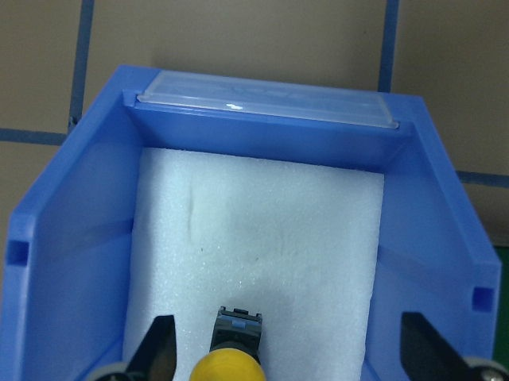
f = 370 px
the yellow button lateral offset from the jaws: 2.7 centimetres left
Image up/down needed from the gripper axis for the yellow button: down
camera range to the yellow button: 17.9 centimetres
